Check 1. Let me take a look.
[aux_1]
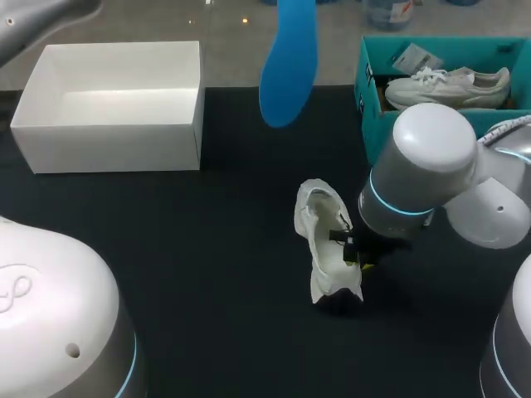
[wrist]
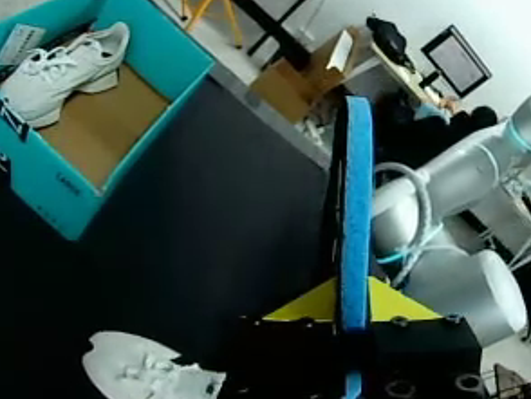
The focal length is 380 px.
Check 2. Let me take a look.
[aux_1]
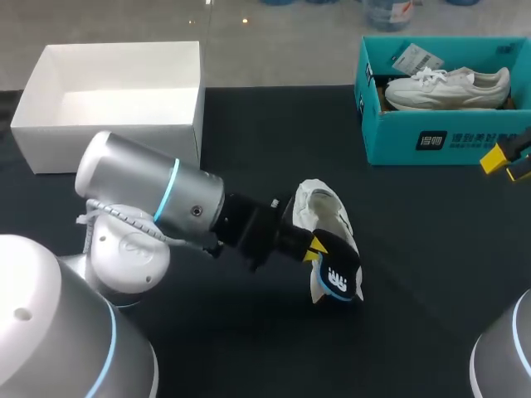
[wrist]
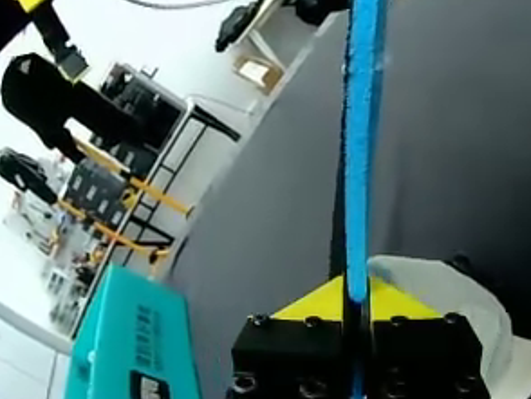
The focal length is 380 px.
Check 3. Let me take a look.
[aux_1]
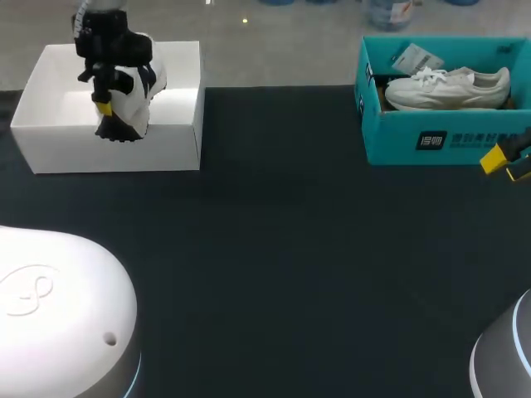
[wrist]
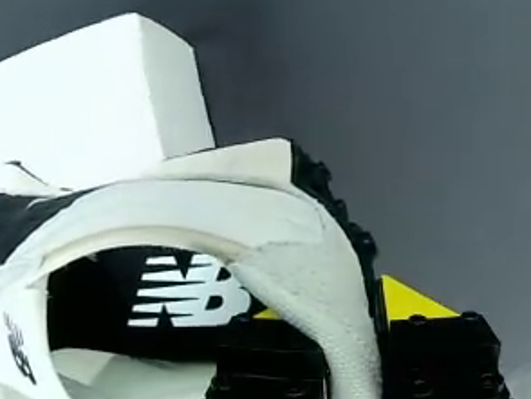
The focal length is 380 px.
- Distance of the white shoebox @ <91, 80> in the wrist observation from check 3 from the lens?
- 7.7 inches
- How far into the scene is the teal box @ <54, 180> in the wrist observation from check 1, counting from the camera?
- 17.0 inches
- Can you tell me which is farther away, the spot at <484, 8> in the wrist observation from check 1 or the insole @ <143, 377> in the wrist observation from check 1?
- The spot at <484, 8> in the wrist observation from check 1
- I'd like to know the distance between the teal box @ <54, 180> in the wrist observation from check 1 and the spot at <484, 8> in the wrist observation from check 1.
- 126.1 inches
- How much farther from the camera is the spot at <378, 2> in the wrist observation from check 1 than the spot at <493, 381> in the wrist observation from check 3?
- 103.6 inches
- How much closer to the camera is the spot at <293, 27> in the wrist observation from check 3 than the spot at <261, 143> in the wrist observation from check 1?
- 25.5 inches
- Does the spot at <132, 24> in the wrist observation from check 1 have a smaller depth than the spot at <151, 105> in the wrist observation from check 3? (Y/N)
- N
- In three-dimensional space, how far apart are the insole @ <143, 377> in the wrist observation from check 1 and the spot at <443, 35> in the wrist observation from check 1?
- 121.4 inches
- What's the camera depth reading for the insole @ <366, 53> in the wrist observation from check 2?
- 2.7 inches
